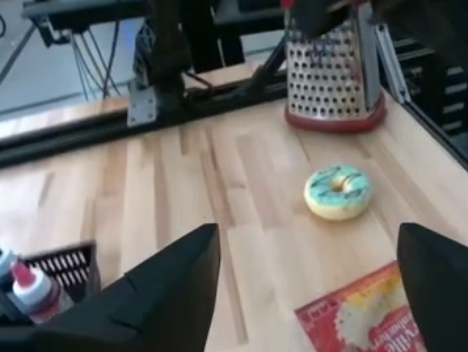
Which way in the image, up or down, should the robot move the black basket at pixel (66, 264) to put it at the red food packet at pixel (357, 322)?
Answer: Down.
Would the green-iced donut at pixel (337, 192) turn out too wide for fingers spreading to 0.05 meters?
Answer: Yes.
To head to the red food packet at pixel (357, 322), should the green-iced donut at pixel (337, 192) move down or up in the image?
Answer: Down.
